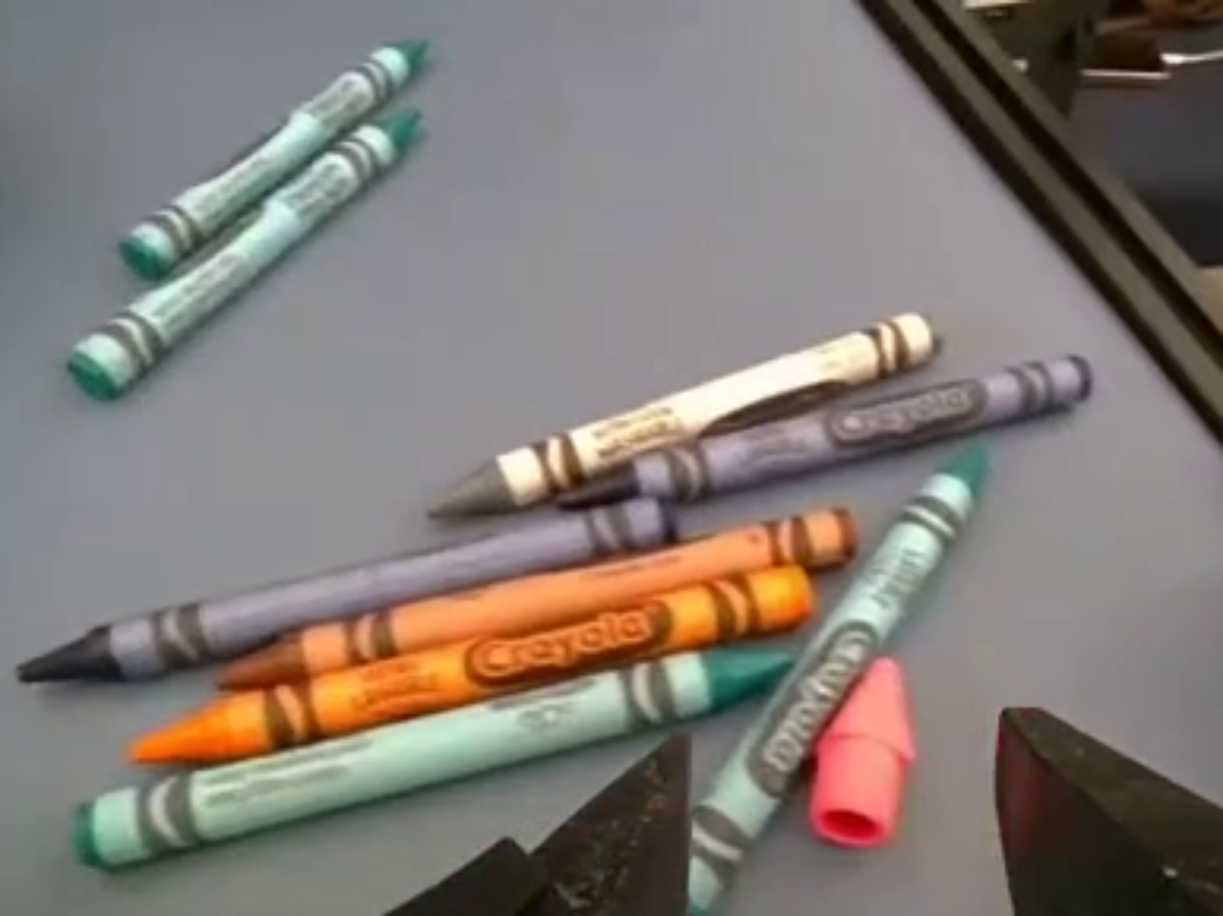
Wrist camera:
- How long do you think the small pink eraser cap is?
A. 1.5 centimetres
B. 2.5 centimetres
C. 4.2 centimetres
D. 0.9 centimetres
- B. 2.5 centimetres
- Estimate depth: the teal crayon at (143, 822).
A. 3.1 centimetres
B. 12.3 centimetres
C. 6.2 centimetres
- B. 12.3 centimetres
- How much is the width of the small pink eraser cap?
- 1.1 centimetres
